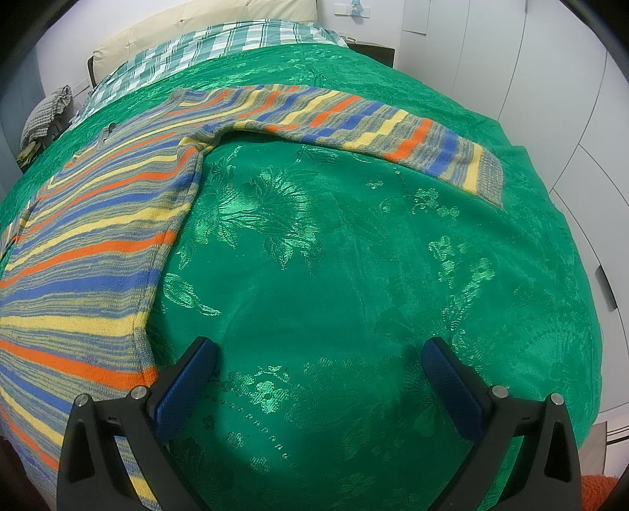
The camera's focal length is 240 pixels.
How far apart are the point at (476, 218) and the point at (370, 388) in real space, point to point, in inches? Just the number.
5.2
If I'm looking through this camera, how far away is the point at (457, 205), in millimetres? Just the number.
147
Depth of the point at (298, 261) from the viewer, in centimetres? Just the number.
13.4
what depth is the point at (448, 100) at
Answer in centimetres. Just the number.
28.8
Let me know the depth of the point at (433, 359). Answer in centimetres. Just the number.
9.6
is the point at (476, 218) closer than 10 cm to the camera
no
